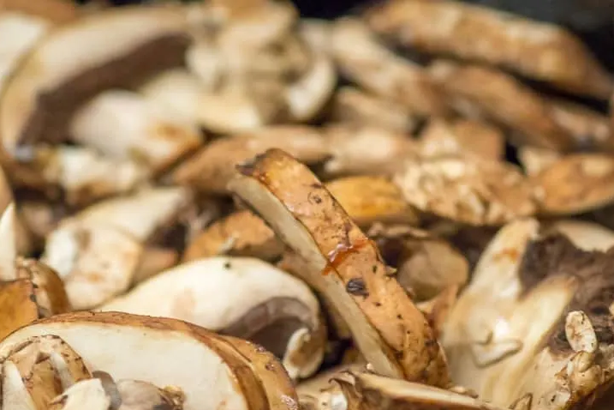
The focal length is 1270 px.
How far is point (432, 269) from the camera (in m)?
0.266
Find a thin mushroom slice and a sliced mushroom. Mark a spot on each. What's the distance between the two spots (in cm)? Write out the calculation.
Thin mushroom slice: at (140, 356), depth ≈ 21.2 cm
Sliced mushroom: at (342, 268), depth ≈ 21.9 cm
Difference in the image plane ≈ 3.7 cm
Depth difference = 21.9 − 21.2 = 0.7 cm
Distance = √(difference in the image plane² + depth difference²) = √(3.7² + 0.7²) = 3.8 cm
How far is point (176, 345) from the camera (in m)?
0.211
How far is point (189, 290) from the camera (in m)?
0.249
